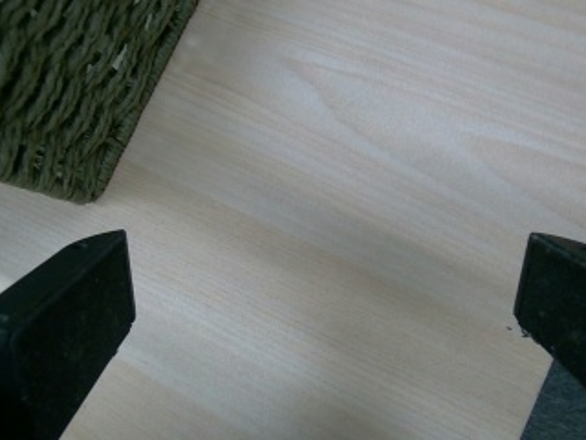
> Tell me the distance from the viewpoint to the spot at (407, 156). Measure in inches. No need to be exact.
6 in
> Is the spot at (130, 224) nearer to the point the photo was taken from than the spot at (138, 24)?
No
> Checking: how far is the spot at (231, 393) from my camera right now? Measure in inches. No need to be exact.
6 in
